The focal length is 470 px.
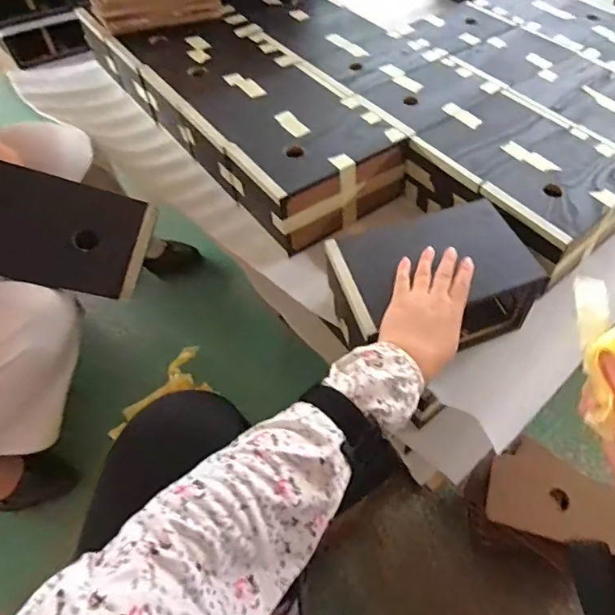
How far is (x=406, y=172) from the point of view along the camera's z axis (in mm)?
682

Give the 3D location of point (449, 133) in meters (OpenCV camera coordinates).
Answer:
(0.210, -0.256, 0.638)

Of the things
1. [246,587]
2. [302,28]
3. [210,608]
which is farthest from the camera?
[302,28]

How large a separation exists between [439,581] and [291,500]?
1.895 feet

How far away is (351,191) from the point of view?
0.647 meters

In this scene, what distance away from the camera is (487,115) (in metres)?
0.656

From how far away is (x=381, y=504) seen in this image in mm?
825

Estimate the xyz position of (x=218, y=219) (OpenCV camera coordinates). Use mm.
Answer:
(-127, -140, 744)

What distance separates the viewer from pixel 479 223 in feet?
1.724

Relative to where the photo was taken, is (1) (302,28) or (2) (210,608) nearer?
(2) (210,608)

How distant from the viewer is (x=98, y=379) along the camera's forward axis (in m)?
1.152

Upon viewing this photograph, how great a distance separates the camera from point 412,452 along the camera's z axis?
28.61 inches

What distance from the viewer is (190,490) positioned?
1.069 feet

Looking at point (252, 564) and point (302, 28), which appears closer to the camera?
point (252, 564)

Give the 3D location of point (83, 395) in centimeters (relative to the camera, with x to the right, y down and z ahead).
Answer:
(-46.4, 17.8, 115.3)

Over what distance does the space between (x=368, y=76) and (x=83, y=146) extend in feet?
1.493

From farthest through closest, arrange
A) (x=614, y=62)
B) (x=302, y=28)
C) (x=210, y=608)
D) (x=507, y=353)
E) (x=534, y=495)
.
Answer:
(x=302, y=28), (x=614, y=62), (x=534, y=495), (x=507, y=353), (x=210, y=608)

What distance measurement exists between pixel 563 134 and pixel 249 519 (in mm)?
639

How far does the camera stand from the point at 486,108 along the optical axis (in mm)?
667

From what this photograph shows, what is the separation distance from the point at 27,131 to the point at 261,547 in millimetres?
663

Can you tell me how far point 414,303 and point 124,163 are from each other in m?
0.616

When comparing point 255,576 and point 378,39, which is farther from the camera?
point 378,39

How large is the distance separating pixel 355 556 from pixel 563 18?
1066 millimetres
